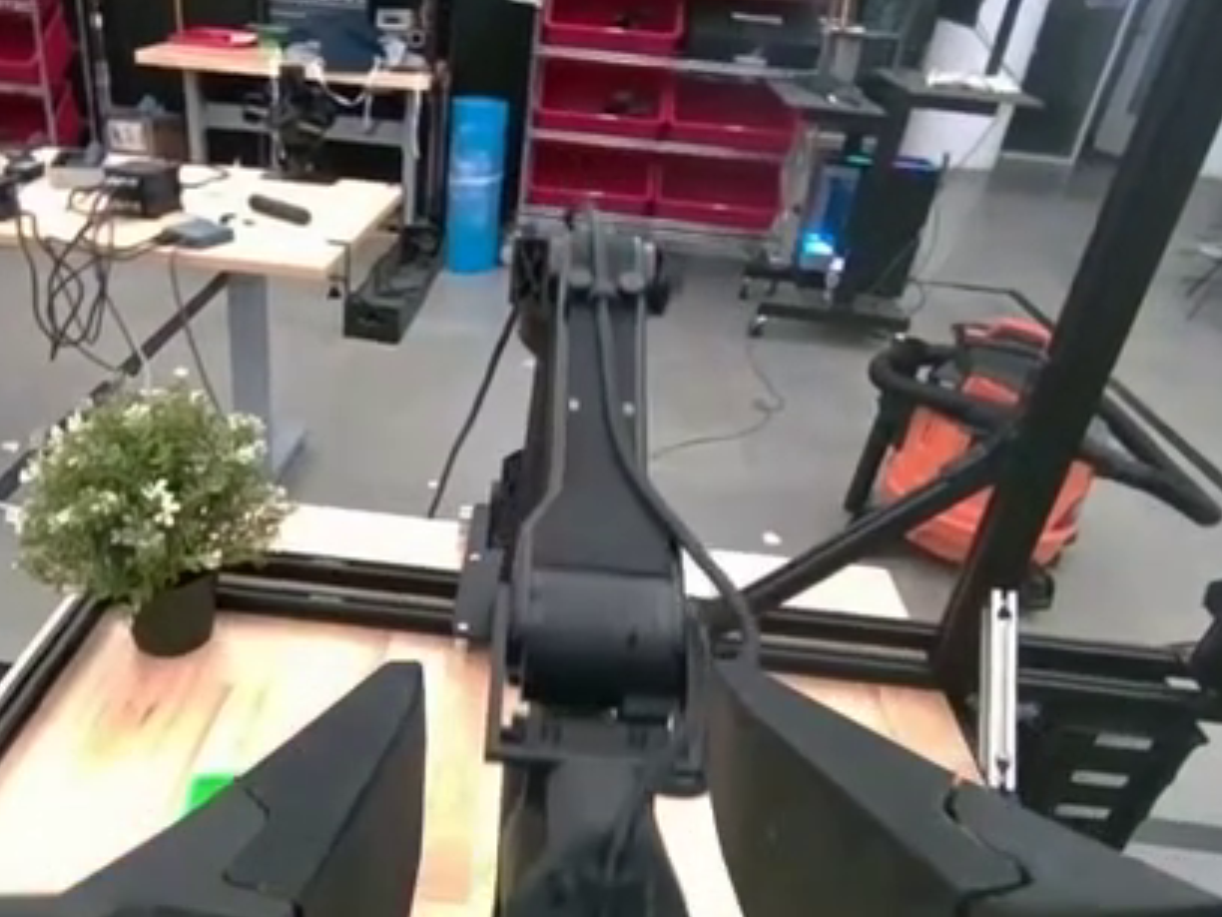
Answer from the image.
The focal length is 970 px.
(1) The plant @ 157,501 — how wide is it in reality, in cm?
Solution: Just about 18.9 centimetres.
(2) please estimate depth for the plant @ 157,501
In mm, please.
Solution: Maybe 673 millimetres.
